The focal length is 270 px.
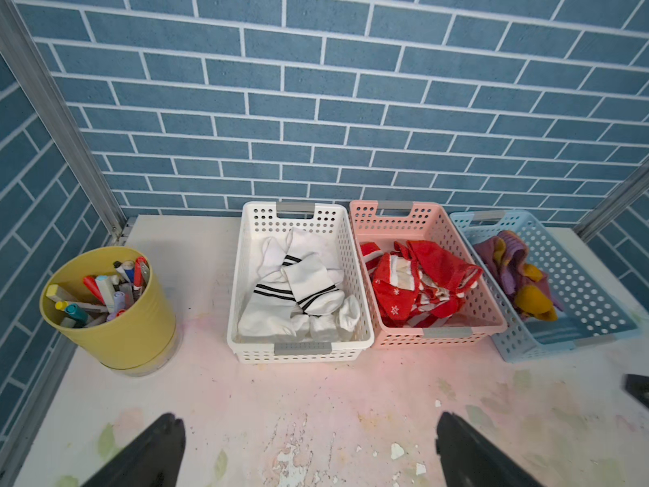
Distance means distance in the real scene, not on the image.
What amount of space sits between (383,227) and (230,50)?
0.439 metres

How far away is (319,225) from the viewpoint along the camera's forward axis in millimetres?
611

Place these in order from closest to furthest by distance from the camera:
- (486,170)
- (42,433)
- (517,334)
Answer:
1. (42,433)
2. (517,334)
3. (486,170)

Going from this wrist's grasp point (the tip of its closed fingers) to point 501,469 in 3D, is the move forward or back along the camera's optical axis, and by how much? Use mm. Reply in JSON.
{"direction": "back", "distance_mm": 28}

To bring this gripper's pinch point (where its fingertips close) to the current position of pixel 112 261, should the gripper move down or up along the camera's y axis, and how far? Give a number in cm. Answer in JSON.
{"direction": "up", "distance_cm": 3.2}

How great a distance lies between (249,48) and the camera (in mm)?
445

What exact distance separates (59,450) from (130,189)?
1.482 ft

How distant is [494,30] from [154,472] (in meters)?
0.636

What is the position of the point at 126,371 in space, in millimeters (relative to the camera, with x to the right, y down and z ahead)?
(-285, 173, 368)

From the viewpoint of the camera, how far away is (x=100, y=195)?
54.2 cm

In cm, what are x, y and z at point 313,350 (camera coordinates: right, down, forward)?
(-1.6, 14.1, 37.3)

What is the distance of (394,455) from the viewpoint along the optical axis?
0.372m

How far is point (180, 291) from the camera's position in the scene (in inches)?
19.29

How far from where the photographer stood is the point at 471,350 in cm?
50.1

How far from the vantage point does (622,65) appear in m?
0.537

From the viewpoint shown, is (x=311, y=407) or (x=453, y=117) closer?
(x=311, y=407)

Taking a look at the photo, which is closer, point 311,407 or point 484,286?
point 311,407

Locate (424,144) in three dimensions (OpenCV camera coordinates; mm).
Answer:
(207, -191, 595)

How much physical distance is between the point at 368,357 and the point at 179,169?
0.510 meters

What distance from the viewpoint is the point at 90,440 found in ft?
1.071

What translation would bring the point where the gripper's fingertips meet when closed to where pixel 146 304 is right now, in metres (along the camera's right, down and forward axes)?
(-0.215, 0.015, 0.229)

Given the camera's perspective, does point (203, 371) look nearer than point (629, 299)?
Yes

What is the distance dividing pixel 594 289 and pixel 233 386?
0.662 m

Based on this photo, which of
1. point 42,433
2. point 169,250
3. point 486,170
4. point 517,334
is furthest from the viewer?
point 486,170

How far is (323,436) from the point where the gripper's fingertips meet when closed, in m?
0.345

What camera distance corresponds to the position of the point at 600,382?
50.0 cm

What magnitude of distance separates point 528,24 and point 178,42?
0.552 metres
